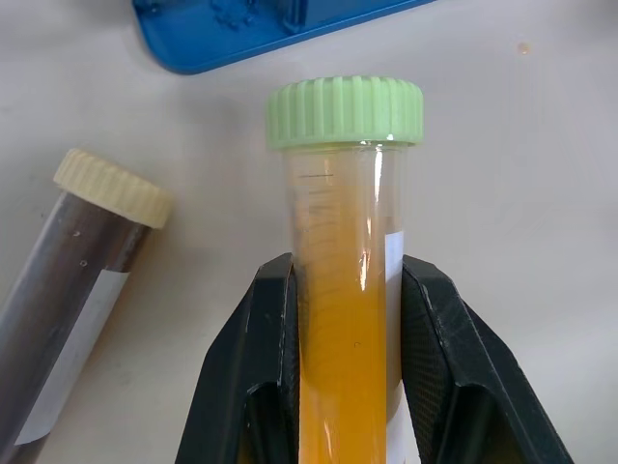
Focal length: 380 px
- The orange-filled test tube vs the point at (182, 106): is the first one nearer the camera? Reply YES or NO.
- YES
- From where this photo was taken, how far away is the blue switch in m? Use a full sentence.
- I don't see the blue switch anywhere in the frame.
